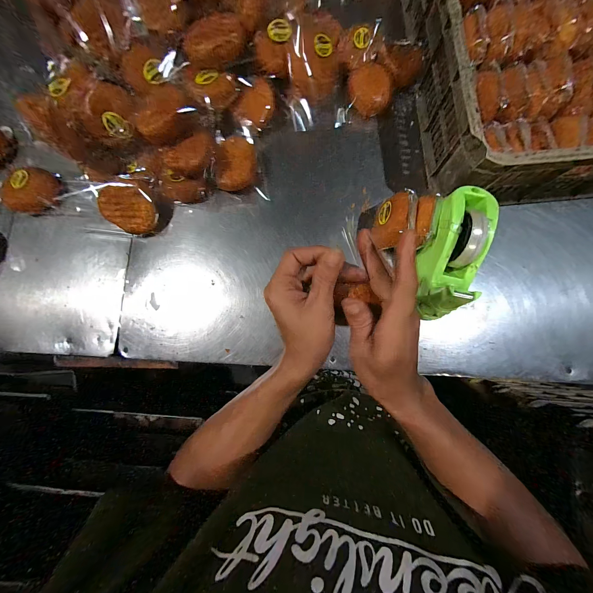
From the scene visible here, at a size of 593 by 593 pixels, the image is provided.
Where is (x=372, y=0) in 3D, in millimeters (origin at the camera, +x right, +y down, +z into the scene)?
(166, -645, 556)

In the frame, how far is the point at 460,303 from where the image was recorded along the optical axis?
1.198 ft

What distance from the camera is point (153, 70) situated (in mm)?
448

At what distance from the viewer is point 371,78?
0.49 m

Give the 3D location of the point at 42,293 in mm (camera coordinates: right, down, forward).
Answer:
(-505, -5, 508)

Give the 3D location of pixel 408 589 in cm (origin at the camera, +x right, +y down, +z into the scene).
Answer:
(7.3, 19.1, 16.6)

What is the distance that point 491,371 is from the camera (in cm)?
44.8

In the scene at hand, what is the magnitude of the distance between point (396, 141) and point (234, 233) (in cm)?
38.4

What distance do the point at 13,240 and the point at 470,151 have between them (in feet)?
2.80

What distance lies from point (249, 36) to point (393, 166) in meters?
0.35

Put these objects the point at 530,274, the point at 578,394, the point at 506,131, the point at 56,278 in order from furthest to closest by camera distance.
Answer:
the point at 578,394
the point at 56,278
the point at 530,274
the point at 506,131

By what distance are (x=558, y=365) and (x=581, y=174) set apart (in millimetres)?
326

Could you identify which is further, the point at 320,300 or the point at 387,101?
the point at 387,101

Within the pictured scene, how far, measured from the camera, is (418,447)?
25.9 centimetres

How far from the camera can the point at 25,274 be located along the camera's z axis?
1.664ft

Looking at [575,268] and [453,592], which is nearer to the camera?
[453,592]

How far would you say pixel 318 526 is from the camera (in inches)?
7.61

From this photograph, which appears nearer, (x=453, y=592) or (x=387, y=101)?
(x=453, y=592)

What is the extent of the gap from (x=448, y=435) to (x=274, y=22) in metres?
0.68

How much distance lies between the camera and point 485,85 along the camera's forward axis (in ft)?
1.35

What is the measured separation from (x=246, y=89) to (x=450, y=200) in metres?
0.41

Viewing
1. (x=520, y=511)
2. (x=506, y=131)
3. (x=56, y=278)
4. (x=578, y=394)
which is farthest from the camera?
(x=578, y=394)

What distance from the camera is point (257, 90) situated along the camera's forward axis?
478 millimetres
